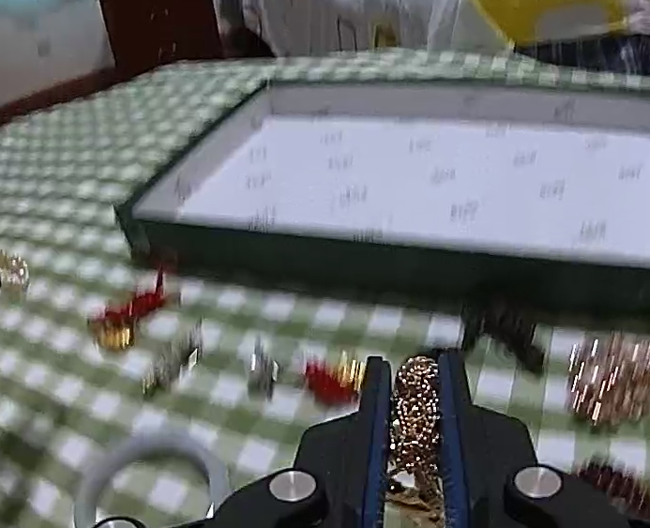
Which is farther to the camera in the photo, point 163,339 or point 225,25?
point 225,25

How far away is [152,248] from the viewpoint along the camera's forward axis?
33.7 centimetres

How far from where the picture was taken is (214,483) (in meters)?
0.206

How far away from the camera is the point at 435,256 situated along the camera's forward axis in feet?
0.843

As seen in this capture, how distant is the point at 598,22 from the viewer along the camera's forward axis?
23.45 inches

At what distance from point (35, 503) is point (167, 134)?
14.33 inches

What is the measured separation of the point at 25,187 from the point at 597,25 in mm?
658

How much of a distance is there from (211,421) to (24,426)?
104 mm

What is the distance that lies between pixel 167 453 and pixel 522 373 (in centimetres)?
15.6

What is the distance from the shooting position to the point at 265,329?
0.282m

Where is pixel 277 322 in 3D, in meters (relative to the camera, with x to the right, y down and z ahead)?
(-0.024, 0.029, 0.286)

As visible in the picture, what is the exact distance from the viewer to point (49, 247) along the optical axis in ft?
1.260

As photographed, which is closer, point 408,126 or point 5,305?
point 5,305

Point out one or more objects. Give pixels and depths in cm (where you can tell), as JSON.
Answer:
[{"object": "gold chain bracelet", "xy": [415, 423]}, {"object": "white bangle", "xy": [146, 466]}, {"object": "red tassel charm", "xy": [128, 316], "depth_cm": 29.7}]

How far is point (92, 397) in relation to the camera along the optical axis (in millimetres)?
263

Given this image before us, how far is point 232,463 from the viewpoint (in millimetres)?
223

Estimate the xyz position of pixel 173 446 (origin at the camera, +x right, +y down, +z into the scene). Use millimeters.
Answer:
(-66, 77, 229)

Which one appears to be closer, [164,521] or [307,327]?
[164,521]
